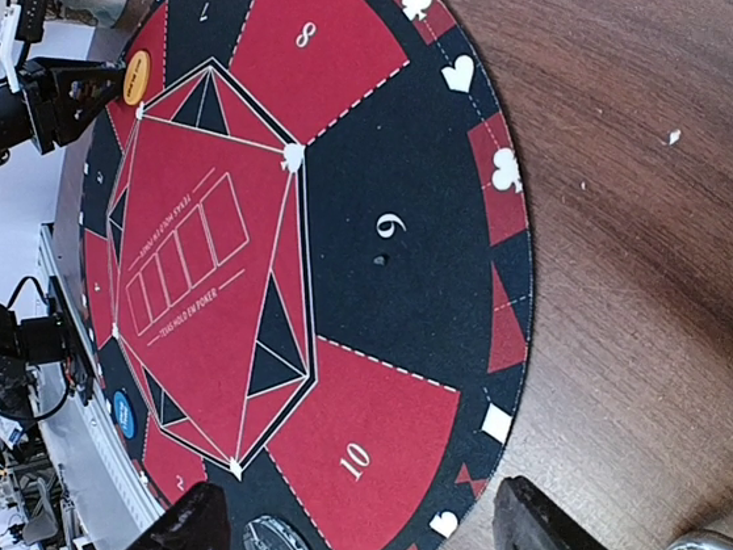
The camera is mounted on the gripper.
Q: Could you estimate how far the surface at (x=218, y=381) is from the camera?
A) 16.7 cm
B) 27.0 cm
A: B
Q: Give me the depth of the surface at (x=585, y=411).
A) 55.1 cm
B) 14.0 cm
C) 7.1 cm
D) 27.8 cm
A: B
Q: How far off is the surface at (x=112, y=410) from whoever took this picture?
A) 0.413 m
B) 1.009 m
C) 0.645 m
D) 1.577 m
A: A
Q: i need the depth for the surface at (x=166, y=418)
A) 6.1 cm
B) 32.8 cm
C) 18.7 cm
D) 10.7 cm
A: B
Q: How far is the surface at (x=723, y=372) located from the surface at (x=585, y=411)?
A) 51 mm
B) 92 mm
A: A
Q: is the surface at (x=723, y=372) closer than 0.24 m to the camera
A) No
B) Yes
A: B
